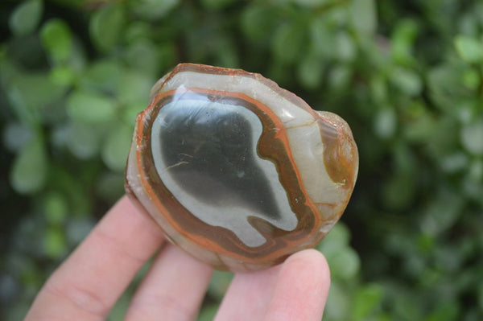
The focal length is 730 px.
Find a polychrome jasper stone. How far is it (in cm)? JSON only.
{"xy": [238, 166], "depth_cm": 23.8}
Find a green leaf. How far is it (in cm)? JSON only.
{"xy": [30, 167], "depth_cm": 29.4}
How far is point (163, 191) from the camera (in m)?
0.25
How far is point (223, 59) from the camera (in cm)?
32.1
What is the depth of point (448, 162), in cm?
32.0
